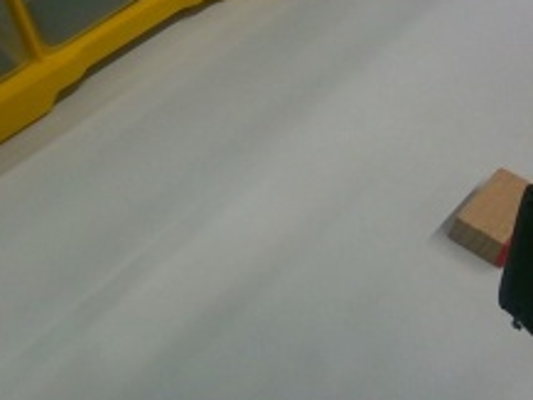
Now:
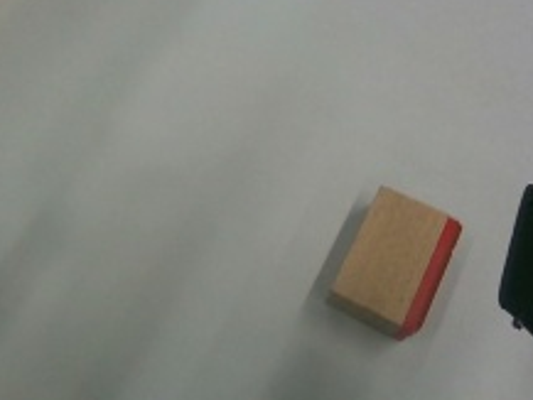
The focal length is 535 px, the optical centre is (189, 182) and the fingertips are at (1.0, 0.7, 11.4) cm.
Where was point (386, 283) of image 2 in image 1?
[497, 218]
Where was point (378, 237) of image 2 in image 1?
[493, 195]
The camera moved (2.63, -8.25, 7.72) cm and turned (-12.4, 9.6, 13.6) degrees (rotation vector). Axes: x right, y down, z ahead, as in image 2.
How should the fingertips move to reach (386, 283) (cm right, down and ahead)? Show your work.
In image 1: (497, 218)
Lens distortion: small
Without the rotation = (497, 218) rotated by (12.4, -9.6, -13.6) degrees = (379, 44)
Disparity in y = 44 - 283 = -239 px
Pixels from centre = 44 - 182 = -138 px
Depth = (focal length × move down - pixels from centre × move ahead) / disparity = (535 × (-8.25) - (-138) × 7.72) / (-239) = (-4413.75 - (-1065.36)) / (-239) = -3348.39 / (-239) = 14.0 cm
Right of the camera = (x - centre x) × depth / focal length = (386 - 189) × 14.0 / 535 = 5.2 cm
Down from the camera = (y - centre y) × depth / focal length = (283 - 182) × 14.0 / 535 = 2.6 cm
From the fingertips = (right, down, depth) - fingertips = (5.2, 2.6, 14.0) - (1.0, 0.7, 11.4) = (4.2, 1.9, 2.6) cm
Is that point where the fingertips would close? no
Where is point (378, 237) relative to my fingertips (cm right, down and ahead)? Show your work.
In image 1: (493, 195)
Lens distortion: small
Without the rotation = (493, 195) rotated by (12.4, -9.6, -13.6) degrees = (373, 23)
Disparity in y = 23 - 237 = -214 px
Pixels from centre = 23 - 182 = -159 px
Depth = (focal length × move down - pixels from centre × move ahead) / disparity = (535 × (-8.25) - (-159) × 7.72) / (-214) = (-4413.75 - (-1227.48)) / (-214) = -3186.27 / (-214) = 14.9 cm
Right of the camera = (x - centre x) × depth / focal length = (378 - 189) × 14.9 / 535 = 5.3 cm
Down from the camera = (y - centre y) × depth / focal length = (237 - 182) × 14.9 / 535 = 1.5 cm
From the fingertips = (right, down, depth) - fingertips = (5.3, 1.5, 14.9) - (1.0, 0.7, 11.4) = (4.3, 0.8, 3.5) cm
Is that point where the fingertips would close? no
